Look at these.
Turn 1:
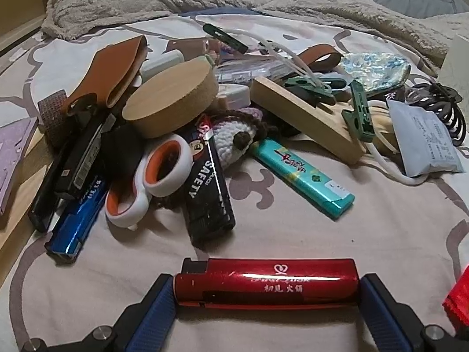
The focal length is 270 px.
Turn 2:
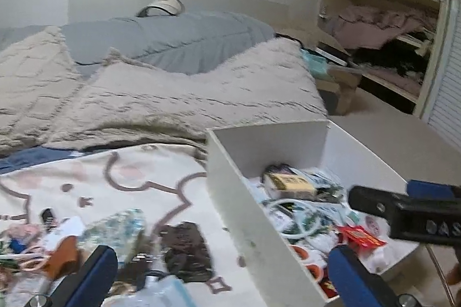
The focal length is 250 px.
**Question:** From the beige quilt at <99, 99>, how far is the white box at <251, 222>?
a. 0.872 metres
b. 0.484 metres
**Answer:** b.

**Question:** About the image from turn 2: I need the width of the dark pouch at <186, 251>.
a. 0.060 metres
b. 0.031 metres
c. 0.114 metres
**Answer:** a.

